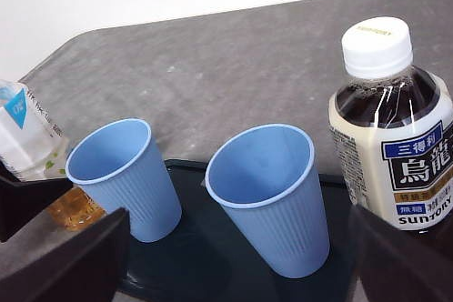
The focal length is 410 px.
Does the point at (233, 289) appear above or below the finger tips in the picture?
below

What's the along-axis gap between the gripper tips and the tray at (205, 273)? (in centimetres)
18.6

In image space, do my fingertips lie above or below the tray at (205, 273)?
above

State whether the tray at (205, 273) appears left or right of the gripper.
left

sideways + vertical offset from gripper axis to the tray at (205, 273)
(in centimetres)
3.1 to the left; 18.4 down

